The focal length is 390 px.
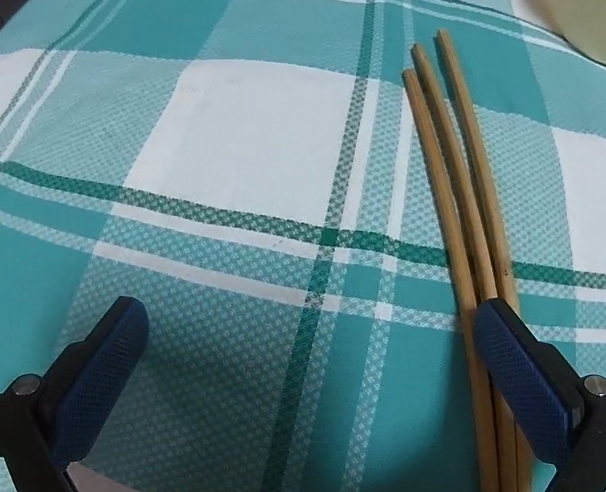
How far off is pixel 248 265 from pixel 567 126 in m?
0.16

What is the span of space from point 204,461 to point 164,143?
116 mm

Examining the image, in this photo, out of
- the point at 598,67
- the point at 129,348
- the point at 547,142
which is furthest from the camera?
the point at 598,67

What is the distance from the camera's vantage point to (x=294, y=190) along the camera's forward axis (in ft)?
0.45

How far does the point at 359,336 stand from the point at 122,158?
4.36 inches

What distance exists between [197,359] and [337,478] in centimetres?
5.4

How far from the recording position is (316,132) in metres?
0.15

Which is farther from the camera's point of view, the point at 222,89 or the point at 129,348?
the point at 222,89

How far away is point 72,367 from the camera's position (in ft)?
0.25

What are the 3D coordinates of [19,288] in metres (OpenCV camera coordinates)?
(-0.105, 0.020, 0.118)

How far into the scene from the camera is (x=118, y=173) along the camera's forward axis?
5.47 inches

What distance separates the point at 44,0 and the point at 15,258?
0.21m

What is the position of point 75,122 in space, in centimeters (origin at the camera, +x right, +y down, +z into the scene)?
(-10.3, -5.2, 15.0)

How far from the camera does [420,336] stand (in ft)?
0.38

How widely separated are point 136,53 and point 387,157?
13.6 cm

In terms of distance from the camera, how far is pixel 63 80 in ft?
0.53

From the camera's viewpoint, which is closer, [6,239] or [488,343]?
[488,343]

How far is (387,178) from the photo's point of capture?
140 millimetres

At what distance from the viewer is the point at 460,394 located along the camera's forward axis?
0.11 metres

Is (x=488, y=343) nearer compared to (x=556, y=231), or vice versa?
(x=488, y=343)

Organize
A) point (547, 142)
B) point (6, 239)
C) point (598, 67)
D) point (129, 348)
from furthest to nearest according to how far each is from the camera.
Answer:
point (598, 67)
point (547, 142)
point (6, 239)
point (129, 348)

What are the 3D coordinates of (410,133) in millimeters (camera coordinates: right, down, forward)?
(43, -44, 149)

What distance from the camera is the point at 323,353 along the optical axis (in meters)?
0.12
